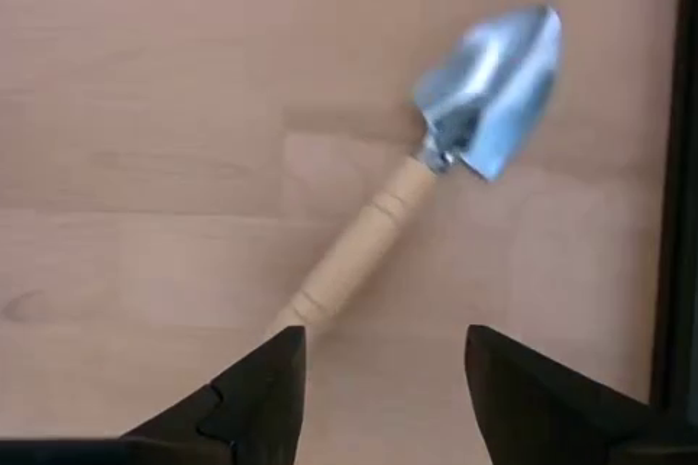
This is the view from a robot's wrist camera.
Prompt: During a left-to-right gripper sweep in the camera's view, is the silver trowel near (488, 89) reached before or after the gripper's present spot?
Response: after

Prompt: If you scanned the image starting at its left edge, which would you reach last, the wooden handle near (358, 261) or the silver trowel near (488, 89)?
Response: the silver trowel

